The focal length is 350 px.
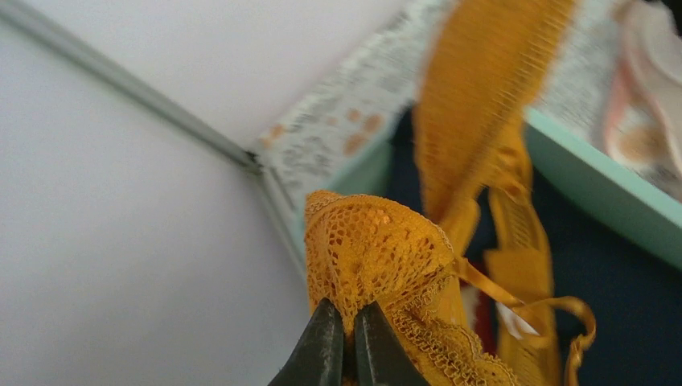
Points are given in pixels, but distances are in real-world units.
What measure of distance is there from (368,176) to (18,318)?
0.26 m

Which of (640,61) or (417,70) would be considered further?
(417,70)

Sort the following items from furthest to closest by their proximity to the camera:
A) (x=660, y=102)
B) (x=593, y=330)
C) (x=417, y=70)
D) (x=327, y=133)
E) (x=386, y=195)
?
1. (x=327, y=133)
2. (x=417, y=70)
3. (x=660, y=102)
4. (x=386, y=195)
5. (x=593, y=330)

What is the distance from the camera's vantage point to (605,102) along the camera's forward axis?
373mm

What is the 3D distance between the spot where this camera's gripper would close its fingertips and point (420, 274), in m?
0.03

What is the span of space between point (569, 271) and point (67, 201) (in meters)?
0.37

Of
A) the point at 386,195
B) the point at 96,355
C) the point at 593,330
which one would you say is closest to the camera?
the point at 96,355

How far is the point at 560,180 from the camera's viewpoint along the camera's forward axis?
0.28 m

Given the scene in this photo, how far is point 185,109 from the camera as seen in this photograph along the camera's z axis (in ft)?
1.69

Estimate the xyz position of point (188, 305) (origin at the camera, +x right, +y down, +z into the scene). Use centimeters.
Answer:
(-12.4, 9.1, 27.9)

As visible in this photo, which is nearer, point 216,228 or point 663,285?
point 663,285

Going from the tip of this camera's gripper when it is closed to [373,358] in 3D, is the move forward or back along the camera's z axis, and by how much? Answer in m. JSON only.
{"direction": "back", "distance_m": 0.035}

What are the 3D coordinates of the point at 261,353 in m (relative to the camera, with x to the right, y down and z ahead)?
(-0.073, 0.146, 0.313)

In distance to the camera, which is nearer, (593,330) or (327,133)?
(593,330)

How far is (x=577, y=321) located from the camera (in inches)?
9.37

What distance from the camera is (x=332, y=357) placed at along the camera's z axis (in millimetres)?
62

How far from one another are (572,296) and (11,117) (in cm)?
43.6

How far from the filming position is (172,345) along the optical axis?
24.1cm

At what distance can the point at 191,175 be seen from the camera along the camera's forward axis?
435 millimetres

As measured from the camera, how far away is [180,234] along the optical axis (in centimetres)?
33.6

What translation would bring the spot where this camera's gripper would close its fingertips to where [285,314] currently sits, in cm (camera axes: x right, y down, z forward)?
(-6.6, 10.4, 29.9)

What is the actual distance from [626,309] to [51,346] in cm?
34.8

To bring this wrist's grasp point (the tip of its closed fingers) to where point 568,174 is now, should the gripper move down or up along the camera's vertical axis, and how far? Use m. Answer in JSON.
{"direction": "up", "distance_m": 0.048}

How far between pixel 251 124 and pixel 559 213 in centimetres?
47.6

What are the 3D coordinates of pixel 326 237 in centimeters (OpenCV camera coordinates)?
(-0.4, 1.3, 9.7)

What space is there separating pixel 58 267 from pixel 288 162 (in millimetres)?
364

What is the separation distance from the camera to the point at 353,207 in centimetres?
10.2
